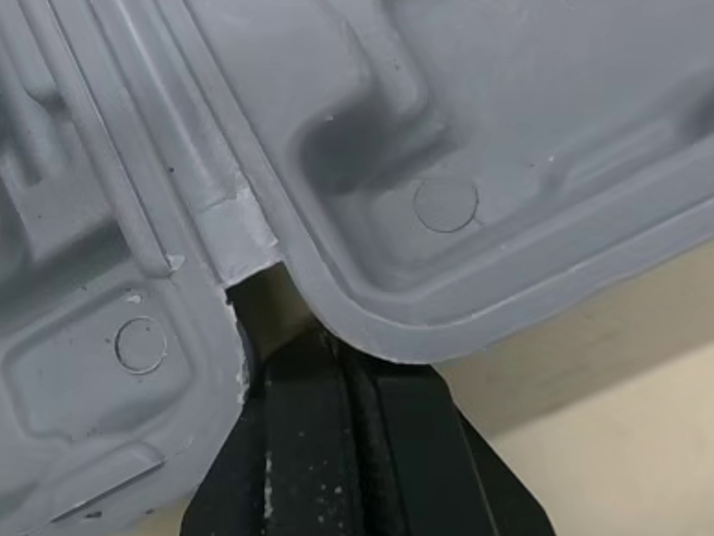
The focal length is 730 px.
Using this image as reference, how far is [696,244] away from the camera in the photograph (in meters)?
0.080

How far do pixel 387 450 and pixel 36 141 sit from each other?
6.4cm

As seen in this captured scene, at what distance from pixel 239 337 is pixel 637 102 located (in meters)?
0.056

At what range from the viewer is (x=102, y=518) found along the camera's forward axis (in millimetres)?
87

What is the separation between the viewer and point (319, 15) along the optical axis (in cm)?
8.7

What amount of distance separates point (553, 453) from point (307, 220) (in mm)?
48

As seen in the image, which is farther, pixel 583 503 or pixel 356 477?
pixel 583 503

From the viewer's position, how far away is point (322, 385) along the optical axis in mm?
78

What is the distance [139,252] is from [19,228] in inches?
0.84

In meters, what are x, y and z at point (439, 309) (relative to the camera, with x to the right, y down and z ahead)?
(0.009, 0.005, 0.082)

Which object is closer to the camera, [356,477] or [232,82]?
[356,477]

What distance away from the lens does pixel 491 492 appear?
6.8 centimetres

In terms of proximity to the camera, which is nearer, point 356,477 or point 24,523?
point 356,477

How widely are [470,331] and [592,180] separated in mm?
25

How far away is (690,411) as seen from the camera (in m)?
0.100

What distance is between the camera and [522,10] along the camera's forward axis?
9.5 cm

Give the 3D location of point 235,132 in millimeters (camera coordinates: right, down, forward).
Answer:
(-14, -16, 85)

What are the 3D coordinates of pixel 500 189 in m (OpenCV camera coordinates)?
(0.018, -0.010, 0.094)

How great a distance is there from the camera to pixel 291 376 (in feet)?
0.262

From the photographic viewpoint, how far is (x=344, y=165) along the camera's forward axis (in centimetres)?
9.0

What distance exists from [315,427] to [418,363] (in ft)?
0.052
